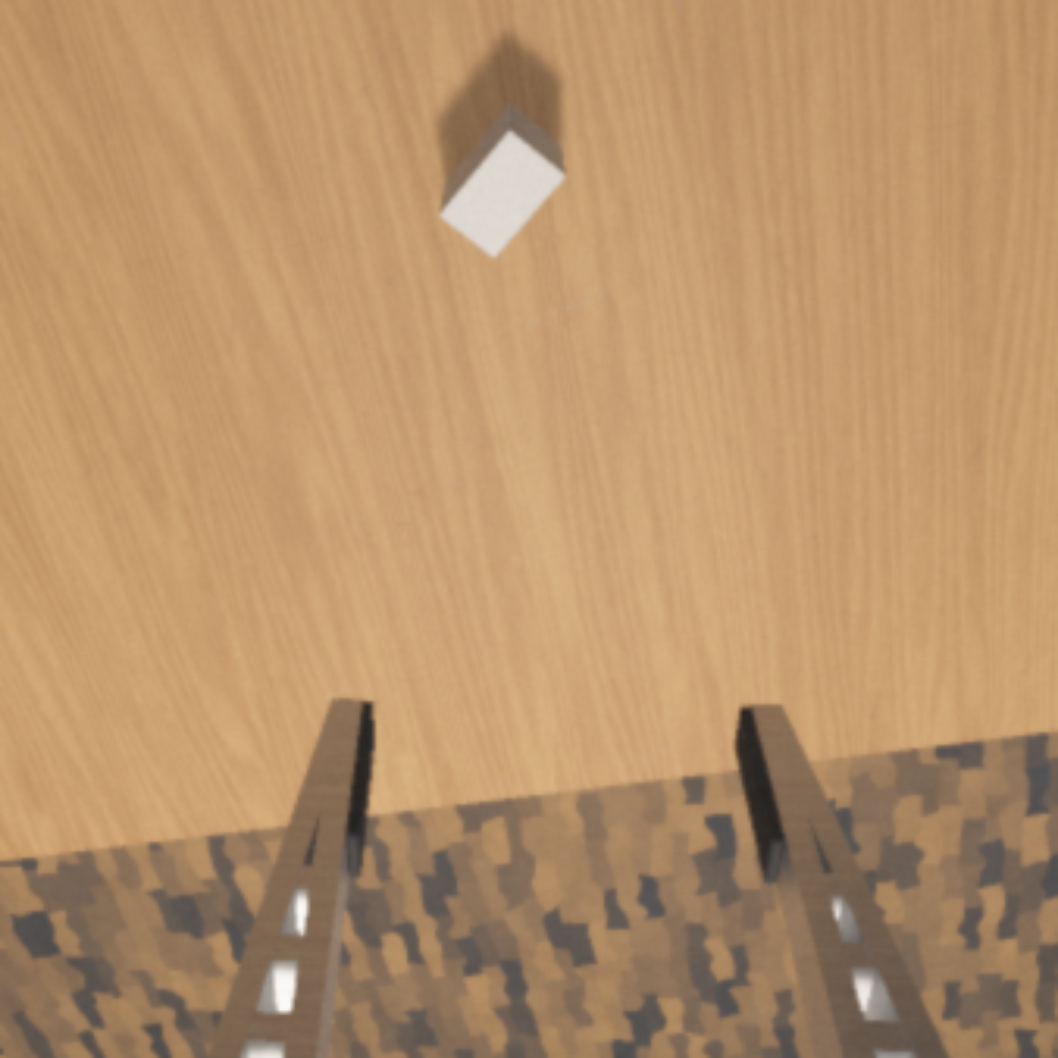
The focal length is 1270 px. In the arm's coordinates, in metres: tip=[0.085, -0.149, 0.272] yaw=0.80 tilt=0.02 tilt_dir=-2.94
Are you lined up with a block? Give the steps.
Block: at (502, 179)
Spot straight below the gripper: (530, 114)
Error right in the image ≈ -0.009 m
Error up in the image ≈ -0.013 m
Image right, in the arm's axes = (cos(yaw), sin(yaw)) = (cos(0.80), sin(0.80)) = (0.697, 0.717)
Image up, in the arm's axes = (-sin(yaw), cos(yaw)) = (-0.717, 0.697)
Move = error right × image right + error up × image up = -0.009 × (0.697, 0.717) + (-0.013) × (-0.717, 0.697) = (0.003, -0.016) m
Target = tip + move = (0.085, -0.149) + (0.003, -0.016) = (0.088, -0.165) m
Distance to move = √(0.003² + (-0.016)²) = 0.016 m
Lined up (within 0.02 m)? 0.016 < 0.02, so yes
